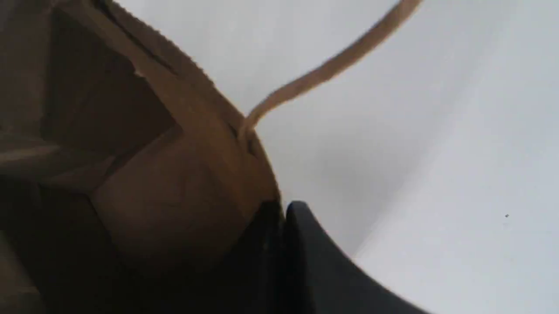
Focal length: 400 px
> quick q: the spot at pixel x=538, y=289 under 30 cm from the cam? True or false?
True
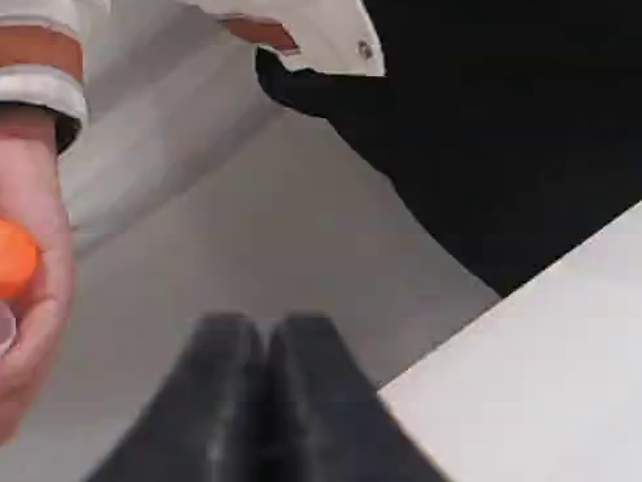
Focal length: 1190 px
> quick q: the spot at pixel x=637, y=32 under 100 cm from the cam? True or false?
True
